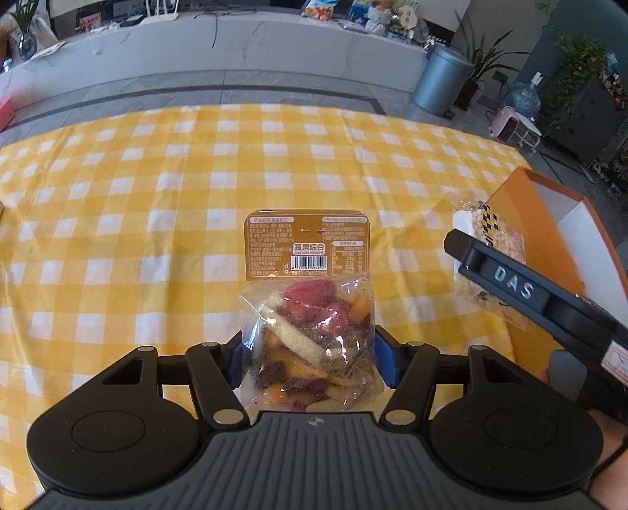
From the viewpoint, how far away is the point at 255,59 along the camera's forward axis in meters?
1.222

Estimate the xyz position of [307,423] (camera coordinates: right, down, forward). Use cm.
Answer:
(-0.2, 3.6, 5.9)

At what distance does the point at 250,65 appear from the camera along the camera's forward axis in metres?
1.250

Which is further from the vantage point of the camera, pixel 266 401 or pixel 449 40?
pixel 449 40

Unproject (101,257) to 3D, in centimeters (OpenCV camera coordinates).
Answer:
(-20.8, -0.4, 23.0)

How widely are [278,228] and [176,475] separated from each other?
0.124 meters

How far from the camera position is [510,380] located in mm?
73

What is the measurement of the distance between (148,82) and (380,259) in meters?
1.487

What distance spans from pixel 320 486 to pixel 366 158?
15.52 inches

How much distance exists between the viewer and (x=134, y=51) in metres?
0.965

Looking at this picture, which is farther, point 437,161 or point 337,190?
point 437,161

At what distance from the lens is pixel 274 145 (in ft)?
1.173

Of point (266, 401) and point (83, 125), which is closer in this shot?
point (266, 401)

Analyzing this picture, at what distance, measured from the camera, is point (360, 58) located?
51.62 inches

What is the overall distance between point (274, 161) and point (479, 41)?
2.045 meters

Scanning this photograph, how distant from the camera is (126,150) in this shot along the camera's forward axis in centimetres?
30.5

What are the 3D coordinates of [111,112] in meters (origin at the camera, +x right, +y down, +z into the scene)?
(-0.904, -0.665, 0.935)

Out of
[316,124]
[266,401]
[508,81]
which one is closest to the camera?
[266,401]

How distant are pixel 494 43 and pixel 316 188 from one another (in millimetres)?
1999

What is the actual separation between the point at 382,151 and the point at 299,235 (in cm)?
31.2

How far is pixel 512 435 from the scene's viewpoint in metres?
0.045

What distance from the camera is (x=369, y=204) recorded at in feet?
1.101

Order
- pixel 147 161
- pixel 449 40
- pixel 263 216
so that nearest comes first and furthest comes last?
pixel 263 216, pixel 147 161, pixel 449 40
